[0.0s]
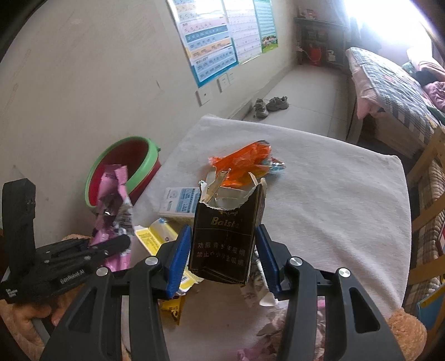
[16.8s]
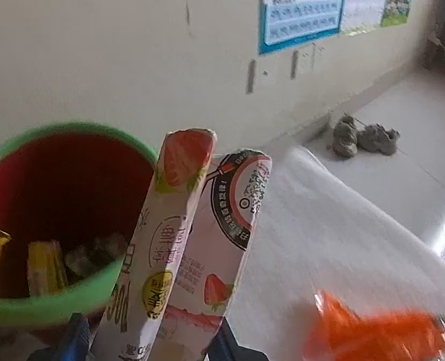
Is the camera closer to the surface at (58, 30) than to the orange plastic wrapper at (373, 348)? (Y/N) N
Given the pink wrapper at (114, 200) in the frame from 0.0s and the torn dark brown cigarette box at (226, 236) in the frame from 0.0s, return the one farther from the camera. the pink wrapper
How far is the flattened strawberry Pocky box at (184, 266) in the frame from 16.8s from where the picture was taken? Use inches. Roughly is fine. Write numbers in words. four inches
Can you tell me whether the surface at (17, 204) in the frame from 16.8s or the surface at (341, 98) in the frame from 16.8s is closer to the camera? the surface at (17, 204) in the frame from 16.8s
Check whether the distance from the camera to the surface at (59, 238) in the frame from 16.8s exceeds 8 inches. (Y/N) Y
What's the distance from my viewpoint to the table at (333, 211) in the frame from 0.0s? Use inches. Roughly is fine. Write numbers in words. nine inches
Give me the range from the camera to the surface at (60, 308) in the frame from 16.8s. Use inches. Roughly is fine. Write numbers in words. eight inches
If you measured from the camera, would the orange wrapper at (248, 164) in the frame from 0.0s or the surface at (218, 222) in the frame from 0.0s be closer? the surface at (218, 222) in the frame from 0.0s
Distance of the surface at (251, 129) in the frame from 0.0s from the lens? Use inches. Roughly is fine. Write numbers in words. fourteen inches
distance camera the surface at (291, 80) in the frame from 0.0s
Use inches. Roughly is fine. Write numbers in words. fifty-five inches
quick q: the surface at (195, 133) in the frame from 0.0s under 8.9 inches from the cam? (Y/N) N
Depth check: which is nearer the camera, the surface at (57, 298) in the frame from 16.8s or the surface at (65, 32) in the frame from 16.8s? the surface at (57, 298) in the frame from 16.8s
